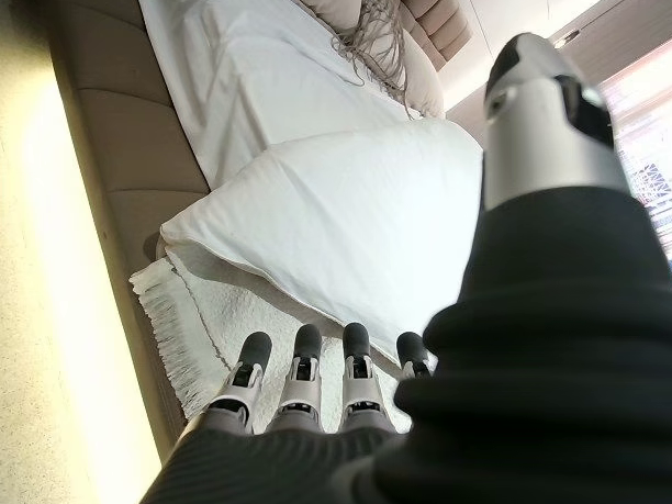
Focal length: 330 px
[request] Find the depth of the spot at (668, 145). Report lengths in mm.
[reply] 2479 mm
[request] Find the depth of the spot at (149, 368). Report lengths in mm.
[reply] 451 mm
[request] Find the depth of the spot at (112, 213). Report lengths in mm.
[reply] 506 mm
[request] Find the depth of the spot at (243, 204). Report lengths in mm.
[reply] 450 mm
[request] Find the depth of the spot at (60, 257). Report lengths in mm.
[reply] 549 mm
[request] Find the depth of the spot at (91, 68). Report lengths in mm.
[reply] 589 mm
